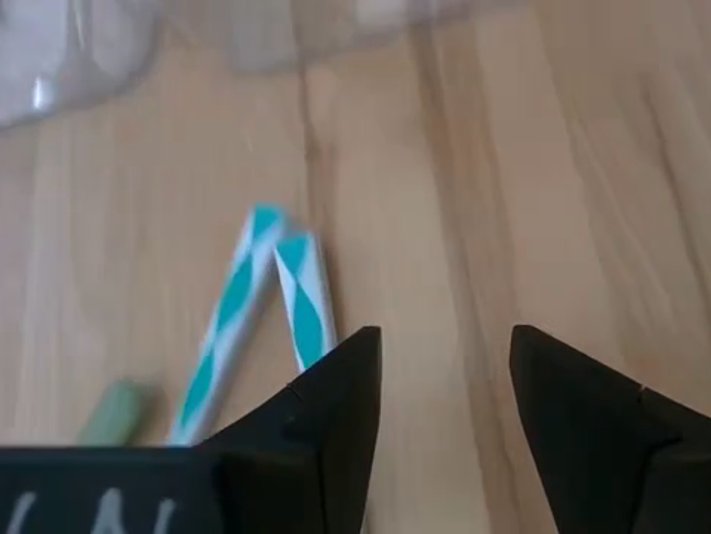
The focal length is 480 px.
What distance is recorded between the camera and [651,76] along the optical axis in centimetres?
14.9

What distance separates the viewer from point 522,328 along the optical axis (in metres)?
0.103

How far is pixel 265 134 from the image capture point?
199mm

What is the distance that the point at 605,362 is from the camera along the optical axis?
13.2 centimetres

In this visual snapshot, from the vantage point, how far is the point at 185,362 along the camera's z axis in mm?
184

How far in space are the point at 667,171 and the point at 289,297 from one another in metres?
0.127

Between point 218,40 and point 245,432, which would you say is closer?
point 245,432

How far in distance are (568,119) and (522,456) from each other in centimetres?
10.9

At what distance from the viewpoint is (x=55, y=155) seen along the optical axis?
0.793 ft

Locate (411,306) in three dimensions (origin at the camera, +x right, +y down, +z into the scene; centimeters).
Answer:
(1.9, 1.3, 15.8)

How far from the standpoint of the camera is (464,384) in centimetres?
14.5

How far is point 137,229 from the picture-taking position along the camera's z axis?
0.691ft

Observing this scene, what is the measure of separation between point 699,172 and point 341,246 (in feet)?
0.385

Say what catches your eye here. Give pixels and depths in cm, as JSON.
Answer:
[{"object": "pale green handle", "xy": [111, 416], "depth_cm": 18.4}]

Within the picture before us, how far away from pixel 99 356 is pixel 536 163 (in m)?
0.181

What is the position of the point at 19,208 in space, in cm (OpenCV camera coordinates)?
(-15.7, -2.7, 24.0)

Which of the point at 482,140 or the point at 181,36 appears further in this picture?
the point at 181,36

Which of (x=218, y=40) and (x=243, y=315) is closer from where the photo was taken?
(x=243, y=315)
